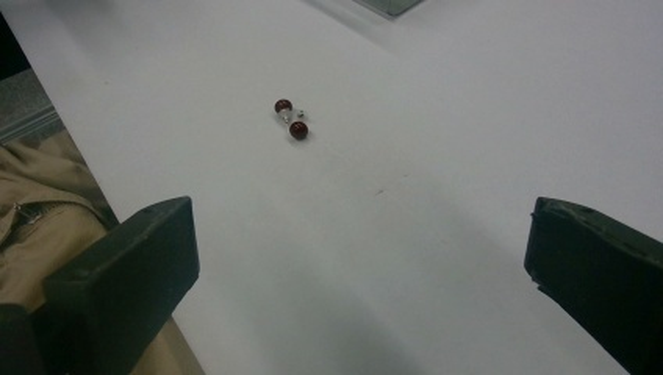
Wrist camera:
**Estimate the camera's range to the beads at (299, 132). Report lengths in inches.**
Close to 8 in.

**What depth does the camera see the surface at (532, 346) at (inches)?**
It's 6 in away.

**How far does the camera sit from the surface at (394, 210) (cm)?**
It's about 18 cm away.

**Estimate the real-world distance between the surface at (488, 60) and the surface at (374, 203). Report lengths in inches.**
I'd say 6 in.

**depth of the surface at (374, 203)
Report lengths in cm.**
Roughly 19 cm.

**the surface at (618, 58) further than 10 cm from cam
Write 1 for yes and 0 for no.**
1

